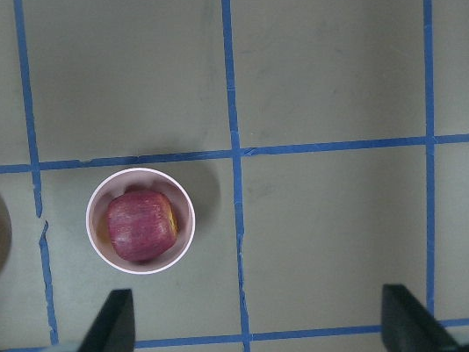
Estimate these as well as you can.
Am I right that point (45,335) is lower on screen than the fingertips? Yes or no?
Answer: Yes.
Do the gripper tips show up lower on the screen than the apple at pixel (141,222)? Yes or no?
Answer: Yes.
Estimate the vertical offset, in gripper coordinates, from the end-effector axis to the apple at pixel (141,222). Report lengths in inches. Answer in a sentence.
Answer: The up/down offset of the apple at pixel (141,222) from the tool axis, in the tool frame, is 2.0 inches down.
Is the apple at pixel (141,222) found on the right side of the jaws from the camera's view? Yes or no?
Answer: no
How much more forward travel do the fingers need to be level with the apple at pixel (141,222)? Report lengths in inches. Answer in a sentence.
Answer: Counting only the direction the gripper points, the apple at pixel (141,222) is ahead of the jaw tips by 10.8 inches.
